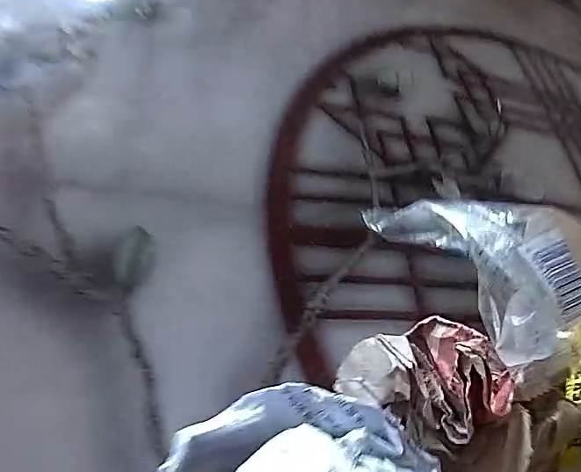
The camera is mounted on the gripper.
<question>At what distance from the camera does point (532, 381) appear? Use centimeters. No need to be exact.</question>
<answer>Point (532, 381) sits about 16 cm away.</answer>
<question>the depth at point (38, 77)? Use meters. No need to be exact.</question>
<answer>Maybe 0.26 m.</answer>
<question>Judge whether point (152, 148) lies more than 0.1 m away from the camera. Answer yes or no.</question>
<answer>yes</answer>
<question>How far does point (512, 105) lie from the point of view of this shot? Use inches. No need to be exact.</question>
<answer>It's roughly 13 in from the lens.</answer>
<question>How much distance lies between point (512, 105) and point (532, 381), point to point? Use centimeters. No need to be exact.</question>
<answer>Estimated: 24 cm.</answer>
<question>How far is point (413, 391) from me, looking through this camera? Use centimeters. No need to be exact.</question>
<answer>Approximately 15 cm.</answer>
